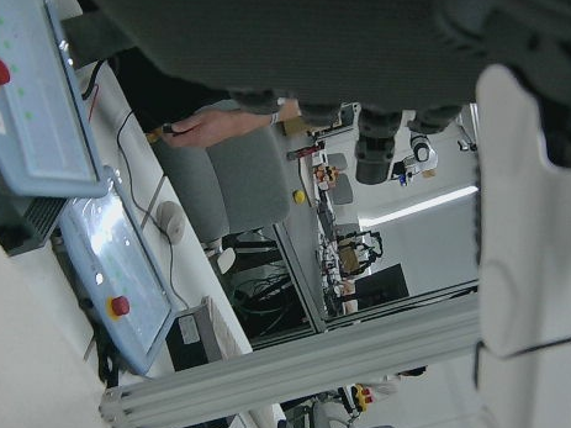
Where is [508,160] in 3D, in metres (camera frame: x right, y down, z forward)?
(0.033, -0.008, 0.082)

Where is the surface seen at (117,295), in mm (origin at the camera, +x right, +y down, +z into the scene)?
(-227, 111, 783)

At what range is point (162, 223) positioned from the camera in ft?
3.39

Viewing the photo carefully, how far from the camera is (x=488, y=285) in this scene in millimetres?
105

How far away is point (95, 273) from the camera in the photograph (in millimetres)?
749

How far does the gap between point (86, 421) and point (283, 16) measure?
60.5 cm

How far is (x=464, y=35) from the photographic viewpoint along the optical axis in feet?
0.23

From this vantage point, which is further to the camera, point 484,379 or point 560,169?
point 484,379

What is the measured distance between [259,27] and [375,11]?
0.049 feet

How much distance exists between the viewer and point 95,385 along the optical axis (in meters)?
0.62

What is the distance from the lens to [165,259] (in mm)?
1020

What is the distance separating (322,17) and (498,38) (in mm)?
22

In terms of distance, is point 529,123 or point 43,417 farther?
point 43,417

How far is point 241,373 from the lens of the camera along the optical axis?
24.29 inches

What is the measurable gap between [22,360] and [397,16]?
527 mm

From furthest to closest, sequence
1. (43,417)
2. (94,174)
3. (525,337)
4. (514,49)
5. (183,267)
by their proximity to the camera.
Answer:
(183,267)
(94,174)
(43,417)
(525,337)
(514,49)

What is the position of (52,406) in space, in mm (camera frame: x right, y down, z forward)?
(-219, 181, 539)

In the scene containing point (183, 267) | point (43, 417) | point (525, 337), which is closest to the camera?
point (525, 337)

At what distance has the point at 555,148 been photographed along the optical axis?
0.250 feet

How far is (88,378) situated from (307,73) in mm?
609

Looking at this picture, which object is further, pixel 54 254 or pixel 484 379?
pixel 54 254

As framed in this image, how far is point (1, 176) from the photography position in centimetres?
56.1

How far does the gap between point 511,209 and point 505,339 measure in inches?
1.34
